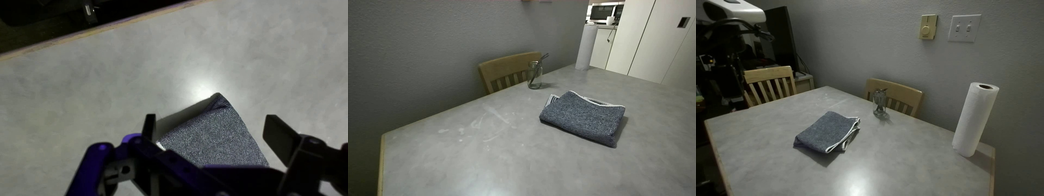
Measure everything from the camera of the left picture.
Is the point at (323, 143) more distant from the camera than 8 centimetres? Return a boolean. True
Would you say the towel at (217, 136) sits under 100 centimetres away from the camera? Return a boolean. True
Is the point at (120, 33) more than 30 centimetres from where the picture was taken? Return a boolean. True
